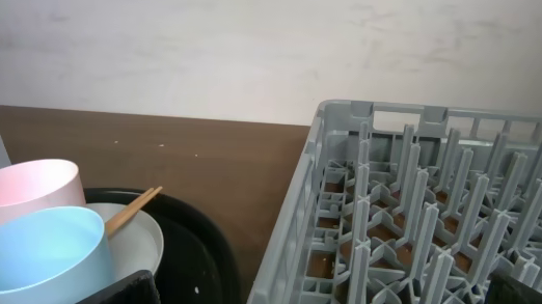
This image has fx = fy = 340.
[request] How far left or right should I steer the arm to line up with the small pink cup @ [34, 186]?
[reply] 254 mm to the left, approximately.
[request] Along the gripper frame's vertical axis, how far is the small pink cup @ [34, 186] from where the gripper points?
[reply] It's 69 mm down in the gripper's frame.
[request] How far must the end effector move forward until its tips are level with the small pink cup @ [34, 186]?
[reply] 191 mm from the fingertips.
